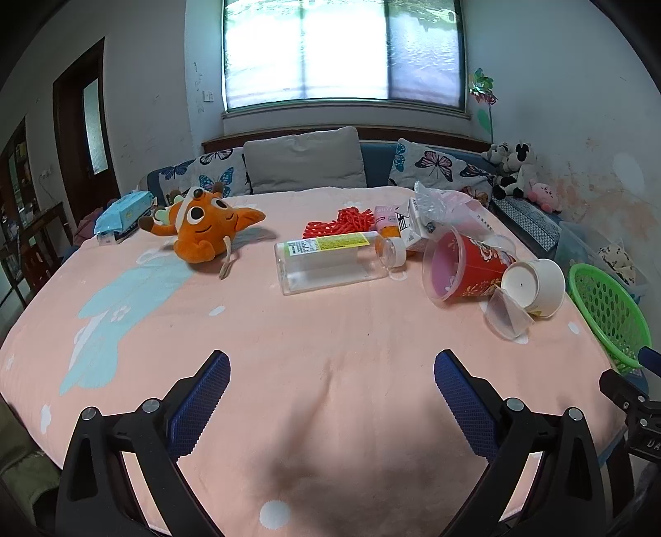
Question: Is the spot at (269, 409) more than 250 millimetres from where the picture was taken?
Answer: no

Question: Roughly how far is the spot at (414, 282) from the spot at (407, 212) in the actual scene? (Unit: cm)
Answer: About 9.8 centimetres.

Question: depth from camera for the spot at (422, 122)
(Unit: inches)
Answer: It's roughly 65.8 inches from the lens.

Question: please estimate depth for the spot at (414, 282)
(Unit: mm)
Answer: Its depth is about 320 millimetres.

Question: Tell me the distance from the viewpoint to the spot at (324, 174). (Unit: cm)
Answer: Looks like 116.4 centimetres.

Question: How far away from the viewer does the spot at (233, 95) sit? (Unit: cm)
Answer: 161.5 centimetres from the camera.

